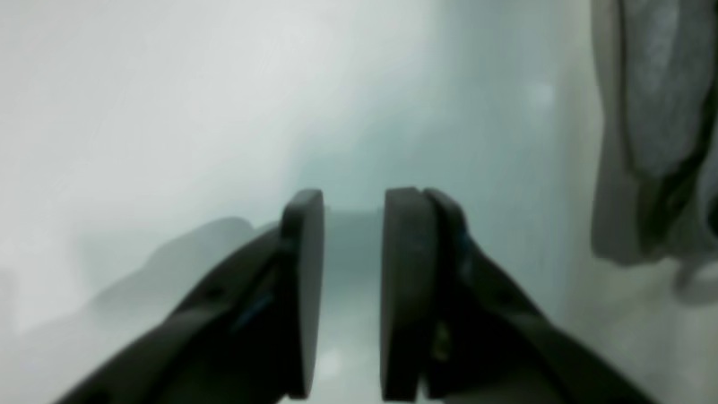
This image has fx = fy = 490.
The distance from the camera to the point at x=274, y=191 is 0.17 m.
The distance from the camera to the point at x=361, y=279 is 0.18 m.
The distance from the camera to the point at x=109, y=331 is 0.15 m.
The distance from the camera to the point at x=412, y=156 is 0.18 m.
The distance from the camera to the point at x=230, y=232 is 0.16 m.
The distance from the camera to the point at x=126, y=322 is 0.15 m.
